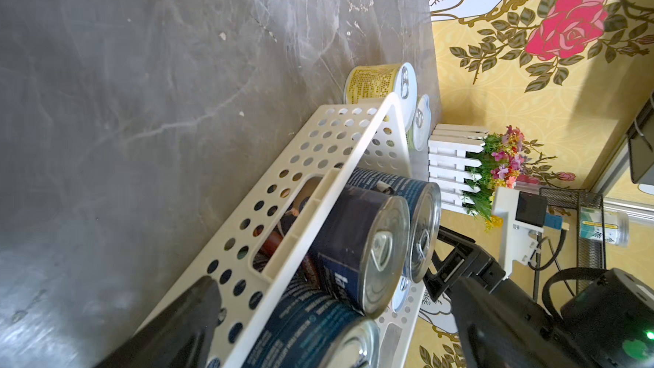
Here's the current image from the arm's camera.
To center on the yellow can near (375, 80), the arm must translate right.
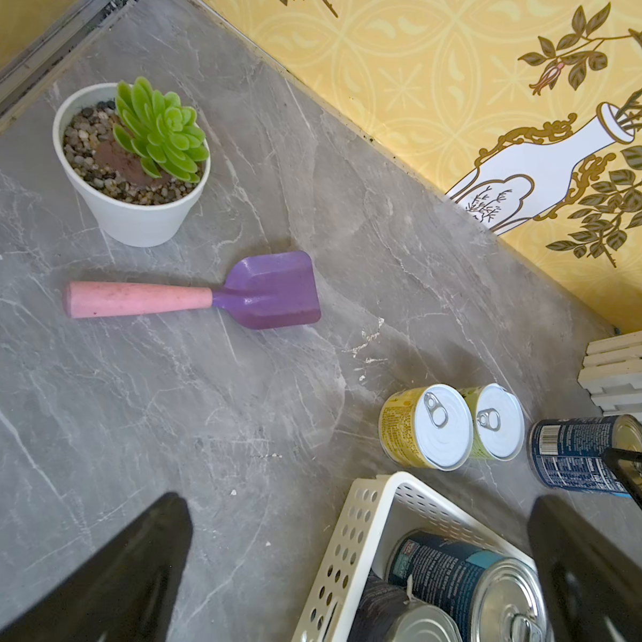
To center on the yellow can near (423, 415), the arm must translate right.
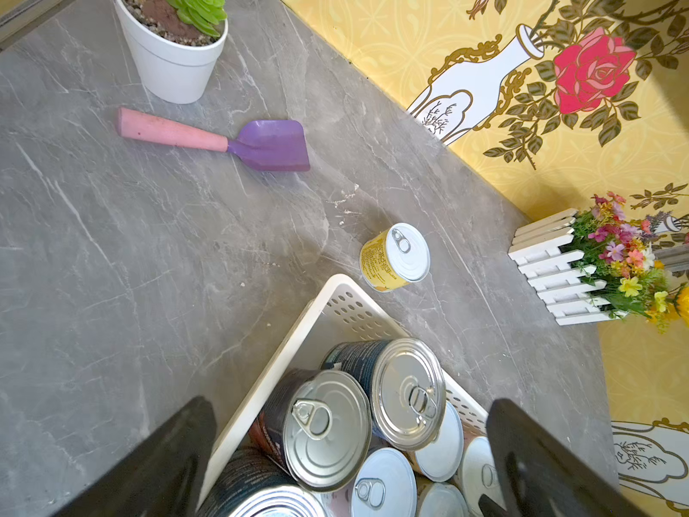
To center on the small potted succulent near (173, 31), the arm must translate left.
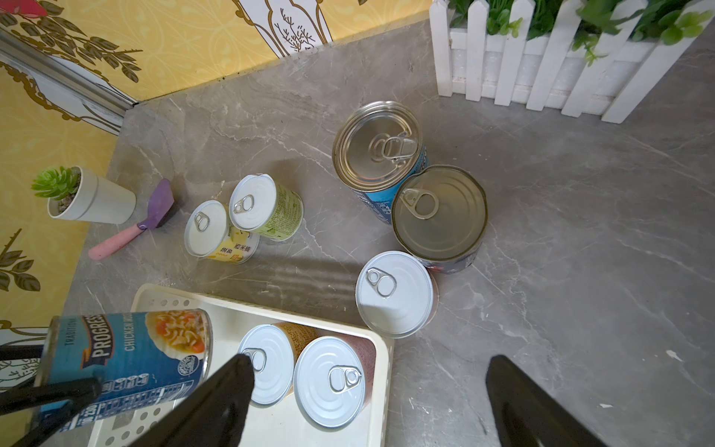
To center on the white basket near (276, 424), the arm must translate left.
